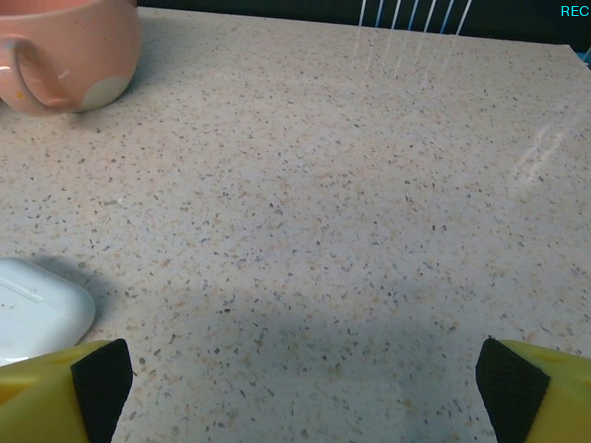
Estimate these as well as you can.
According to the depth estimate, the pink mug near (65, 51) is 8.5 inches from the camera.
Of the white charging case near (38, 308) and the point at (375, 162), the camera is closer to the white charging case near (38, 308).
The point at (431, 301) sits 7.4 inches from the camera.
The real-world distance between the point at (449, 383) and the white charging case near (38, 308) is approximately 7.2 inches.
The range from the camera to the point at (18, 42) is 7.7 inches.
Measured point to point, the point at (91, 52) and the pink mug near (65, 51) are 0.6 inches apart.
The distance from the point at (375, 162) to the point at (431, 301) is 4.2 inches.
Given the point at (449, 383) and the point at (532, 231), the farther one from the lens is the point at (532, 231).
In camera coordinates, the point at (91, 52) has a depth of 9.0 inches.
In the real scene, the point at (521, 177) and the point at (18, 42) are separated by 12.7 inches, point to point.
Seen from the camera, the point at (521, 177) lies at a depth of 9.9 inches.
